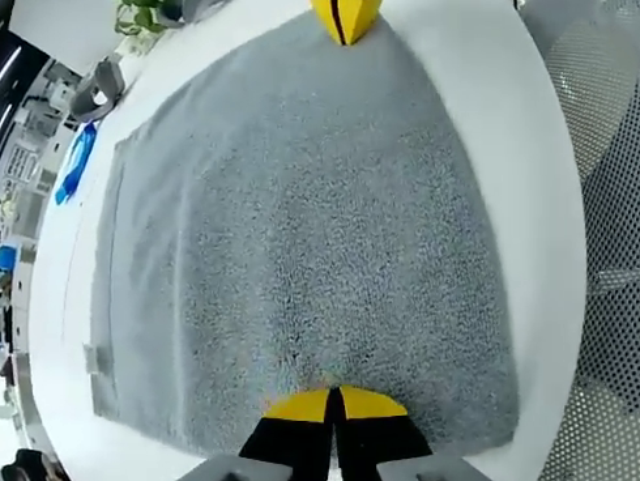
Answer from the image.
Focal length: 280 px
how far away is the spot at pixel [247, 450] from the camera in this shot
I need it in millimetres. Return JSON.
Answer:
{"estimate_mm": 60}
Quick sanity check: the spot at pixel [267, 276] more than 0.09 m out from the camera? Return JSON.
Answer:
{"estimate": true}
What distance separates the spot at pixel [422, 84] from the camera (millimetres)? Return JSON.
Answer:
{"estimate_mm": 143}
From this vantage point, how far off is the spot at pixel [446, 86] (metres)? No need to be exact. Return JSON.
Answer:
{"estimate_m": 0.14}
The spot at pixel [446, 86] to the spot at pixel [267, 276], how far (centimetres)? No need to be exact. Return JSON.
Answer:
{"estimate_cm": 15}
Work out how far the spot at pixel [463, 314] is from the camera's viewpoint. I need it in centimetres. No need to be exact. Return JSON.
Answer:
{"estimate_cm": 10}
